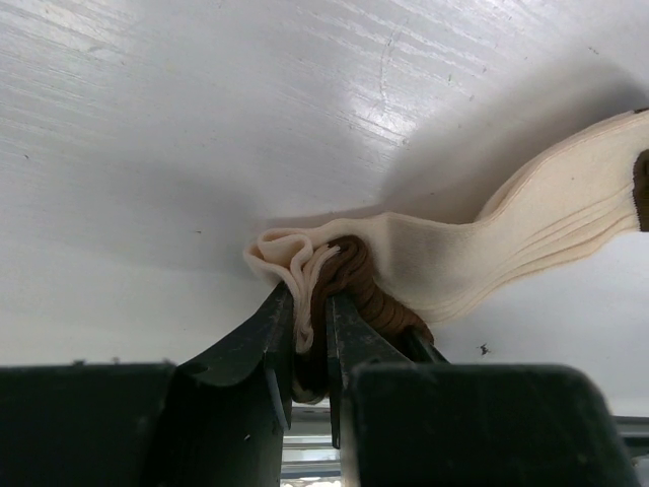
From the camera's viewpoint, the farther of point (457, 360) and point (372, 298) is point (457, 360).
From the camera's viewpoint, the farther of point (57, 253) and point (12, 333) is point (12, 333).
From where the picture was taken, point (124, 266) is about 13.7 cm away.
